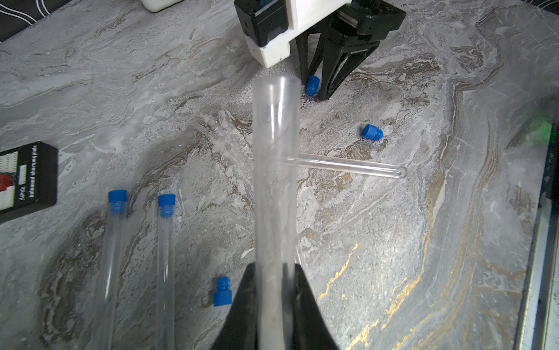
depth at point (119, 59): 28.1 centimeters
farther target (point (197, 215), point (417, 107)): point (417, 107)
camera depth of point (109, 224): 20.2 centimeters
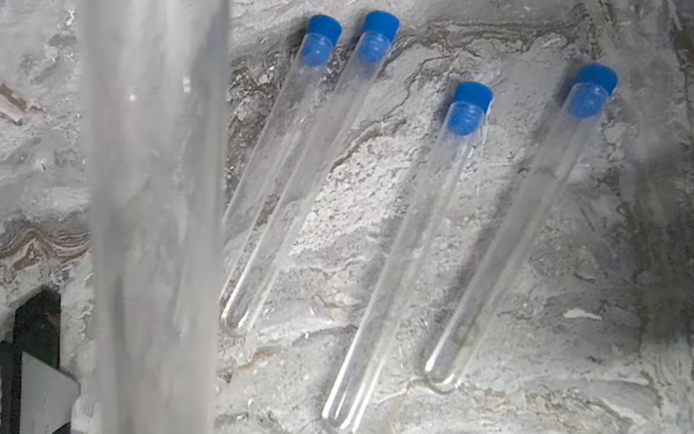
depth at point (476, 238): 28.3 centimeters
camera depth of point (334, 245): 26.6 centimeters
